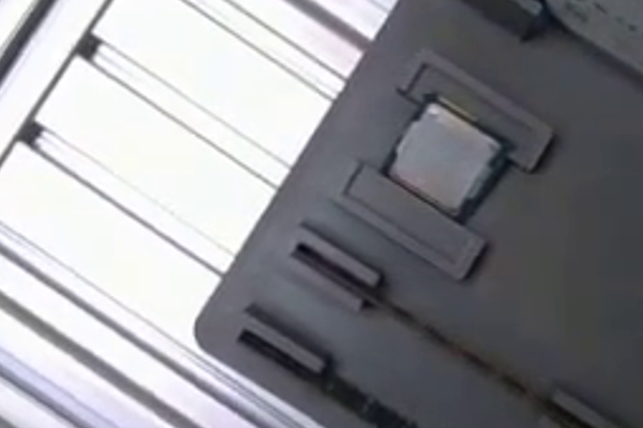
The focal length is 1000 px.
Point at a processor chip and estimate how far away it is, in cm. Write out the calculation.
Location: (444, 160)
Endpoints: (405, 132), (487, 186)
Size in pixels = √((487 − 405)² + (186 − 132)²) = 98 px
Physical size ≈ 3.6 cm
Distance from the camera = focal length × physical size ÷ size in pixels = 1000 × 3.6 ÷ 98 = 36.7 cm
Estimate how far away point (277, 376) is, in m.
0.368
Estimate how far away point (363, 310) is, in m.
0.369
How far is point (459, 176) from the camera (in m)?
0.364
